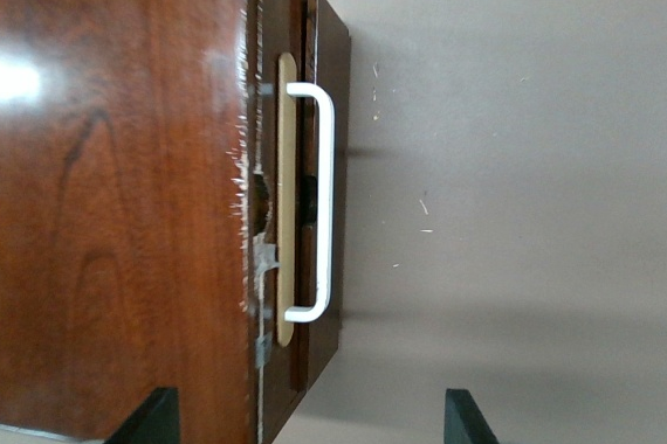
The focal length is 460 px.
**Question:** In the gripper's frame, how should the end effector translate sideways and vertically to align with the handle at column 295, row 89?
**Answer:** left by 21 mm, then up by 143 mm

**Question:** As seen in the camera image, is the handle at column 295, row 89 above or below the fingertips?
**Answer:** above

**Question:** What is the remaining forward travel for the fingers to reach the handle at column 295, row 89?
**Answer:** approx. 153 mm

